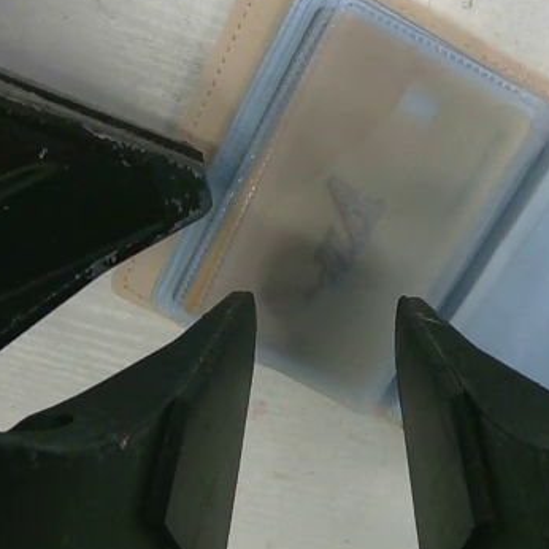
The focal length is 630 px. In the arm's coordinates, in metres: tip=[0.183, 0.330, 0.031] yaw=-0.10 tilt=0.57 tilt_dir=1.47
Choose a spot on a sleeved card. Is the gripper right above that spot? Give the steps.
Sleeved card: pixel (372, 191)
Where the gripper would land: (324, 278)
Error right in the picture ~ 0.012 m
Error up in the picture ~ 0.023 m
Picture right, in the arm's axes = (cos(yaw), sin(yaw)) = (cos(-0.10), sin(-0.10)) = (0.995, -0.100)
Picture up, in the arm's axes = (-sin(yaw), cos(yaw)) = (0.100, 0.995)
Move = error right * picture right + error up * picture up = 0.012 * (0.995, -0.100) + 0.023 * (0.100, 0.995) = (0.014, 0.022) m
Target = tip + move = (0.183, 0.330) + (0.014, 0.022) = (0.197, 0.352) m
Distance to move = sqrt(0.014**2 + 0.022**2) = 0.026 m
Lined up (within 0.02 m)? 0.026 >= 0.02, so no
